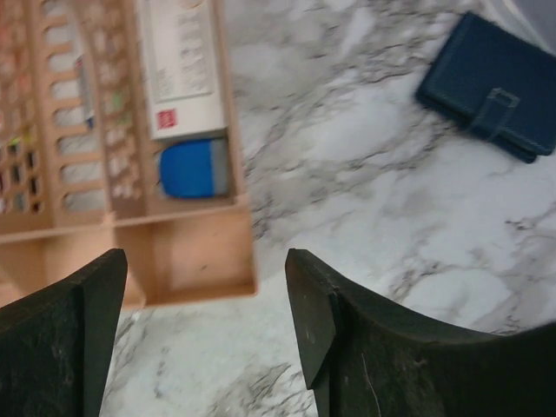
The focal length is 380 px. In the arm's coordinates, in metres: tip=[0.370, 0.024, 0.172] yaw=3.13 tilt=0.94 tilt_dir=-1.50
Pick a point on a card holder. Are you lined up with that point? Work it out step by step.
Card holder: pixel (499, 86)
Spot straight below the gripper: (234, 244)
Error right in the picture ~ 0.197 m
Error up in the picture ~ 0.115 m
Picture right, in the arm's axes = (cos(yaw), sin(yaw)) = (cos(3.13), sin(3.13)) = (-1.000, 0.012)
Picture up, in the arm's axes = (-sin(yaw), cos(yaw)) = (-0.012, -1.000)
Move = error right * picture right + error up * picture up = 0.197 * (-1.000, 0.012) + 0.115 * (-0.012, -1.000) = (-0.198, -0.113) m
New position = tip + move = (0.370, 0.024) + (-0.198, -0.113) = (0.172, -0.089) m
Length of the move = sqrt((-0.198)**2 + (-0.113)**2) = 0.228 m
Lined up (within 0.02 m)? 0.228 >= 0.02, so no
